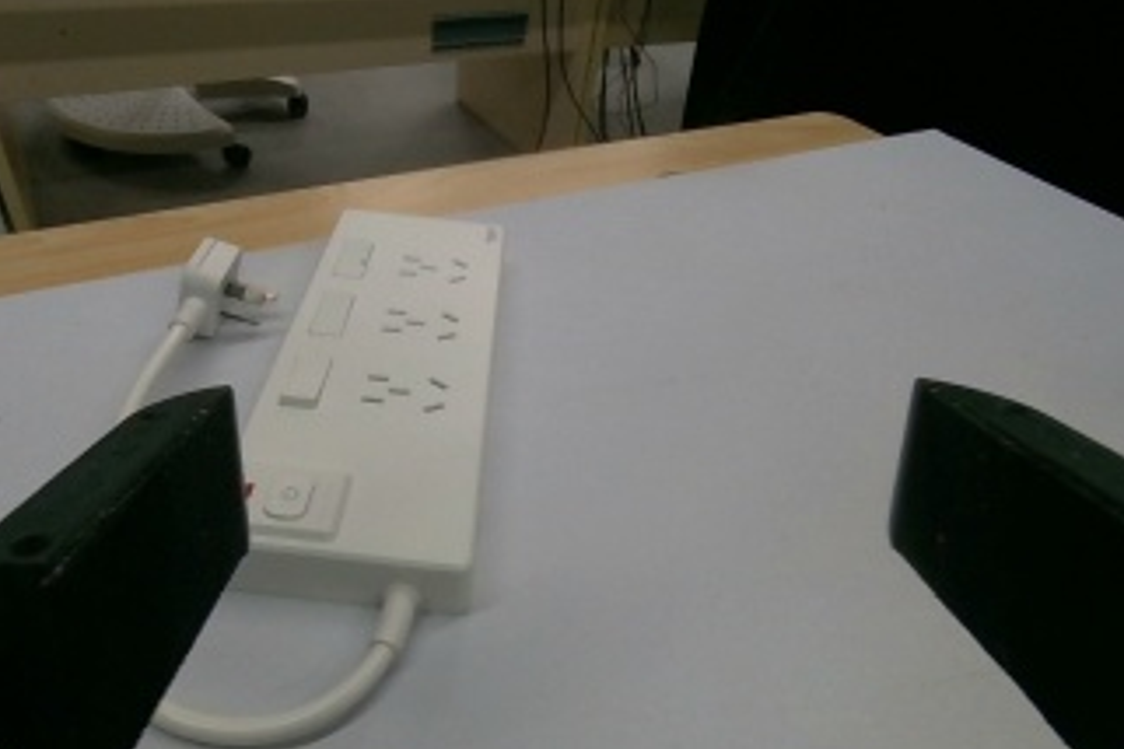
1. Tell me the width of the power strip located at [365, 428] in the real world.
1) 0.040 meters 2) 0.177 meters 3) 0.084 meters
3) 0.084 meters
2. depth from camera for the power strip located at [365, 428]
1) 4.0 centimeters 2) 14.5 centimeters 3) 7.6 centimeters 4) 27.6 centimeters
4) 27.6 centimeters
